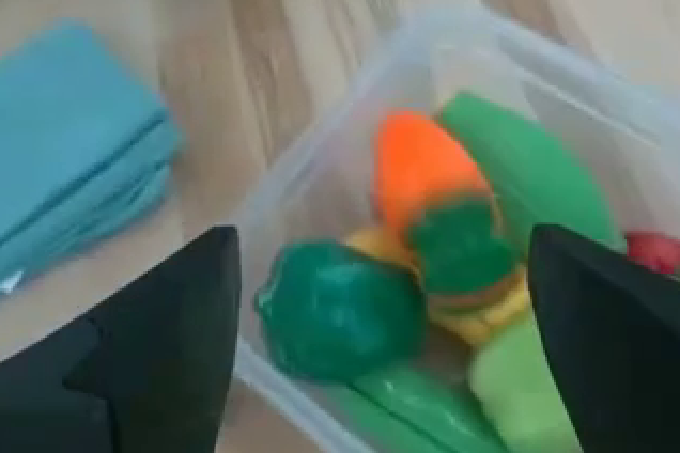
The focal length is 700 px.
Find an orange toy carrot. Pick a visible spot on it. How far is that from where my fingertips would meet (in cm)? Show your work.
Where the fingertips would meet: at (389, 251), depth ≈ 10.9 cm
Orange toy carrot: at (430, 174), depth ≈ 24.2 cm
Forward = object depth − fingertip depth = 24.2 − 10.9 = 13.3 cm
Right of the fingertips ≈ 2.7 cm
Down from the fingertips ≈ -0.4 cm
Straight-line distance = √(forward² + right² + down²) = √(13.3² + 2.7² + (-0.4)²) = 13.6 cm
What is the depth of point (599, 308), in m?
0.083
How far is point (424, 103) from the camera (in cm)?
29.9
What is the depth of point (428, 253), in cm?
22.8
